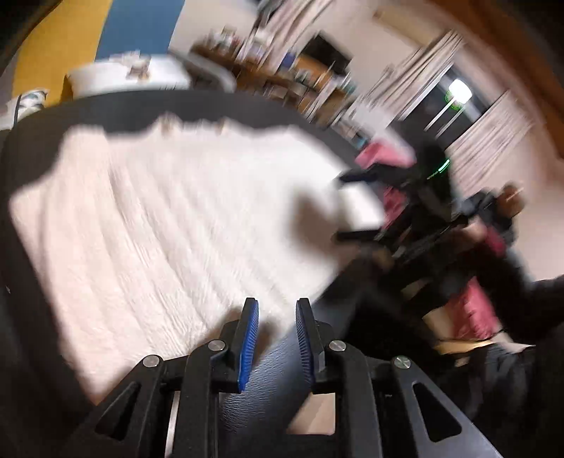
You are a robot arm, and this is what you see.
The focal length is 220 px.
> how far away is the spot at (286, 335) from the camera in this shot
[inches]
~6.7 inches
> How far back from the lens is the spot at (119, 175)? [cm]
~16.5 centimeters
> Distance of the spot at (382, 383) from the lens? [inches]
~2.5 inches
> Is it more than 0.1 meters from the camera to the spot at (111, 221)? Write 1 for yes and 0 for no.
1
